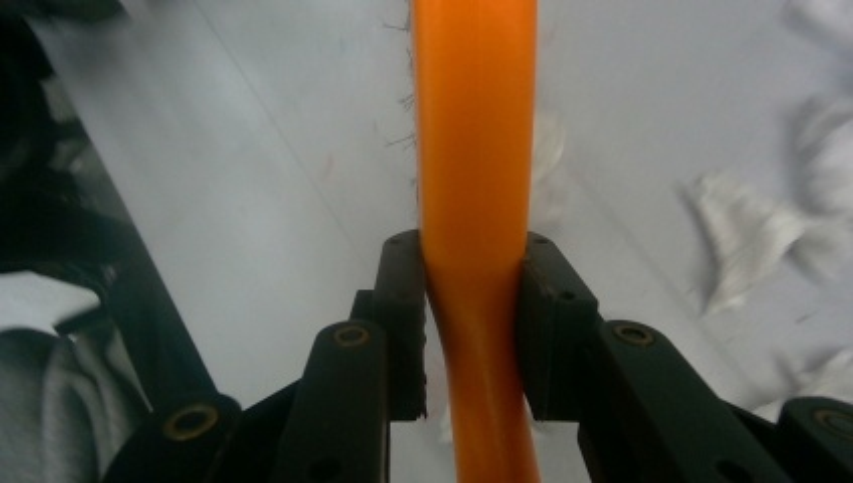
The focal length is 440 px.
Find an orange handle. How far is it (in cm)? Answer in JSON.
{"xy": [475, 35], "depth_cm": 8.0}
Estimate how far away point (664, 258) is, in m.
0.149
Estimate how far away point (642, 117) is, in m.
0.152
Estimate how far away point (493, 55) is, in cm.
8.1
